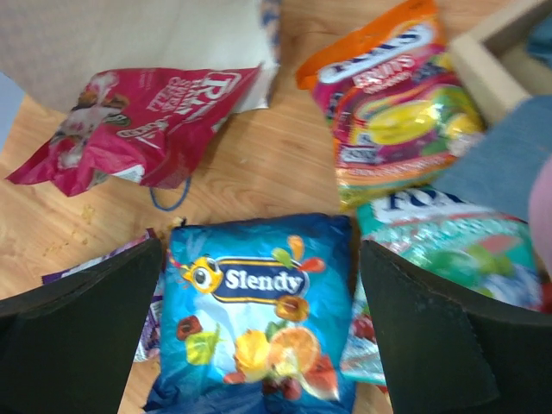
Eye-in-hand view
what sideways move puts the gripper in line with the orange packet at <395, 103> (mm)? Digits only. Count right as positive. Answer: 104
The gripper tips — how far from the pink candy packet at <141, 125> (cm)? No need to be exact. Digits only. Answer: 23
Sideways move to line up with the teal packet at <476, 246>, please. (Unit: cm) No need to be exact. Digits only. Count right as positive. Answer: 14
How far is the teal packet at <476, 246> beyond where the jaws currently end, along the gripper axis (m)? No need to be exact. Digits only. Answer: 0.04
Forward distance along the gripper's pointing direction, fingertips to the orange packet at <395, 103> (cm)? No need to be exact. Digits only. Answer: 15
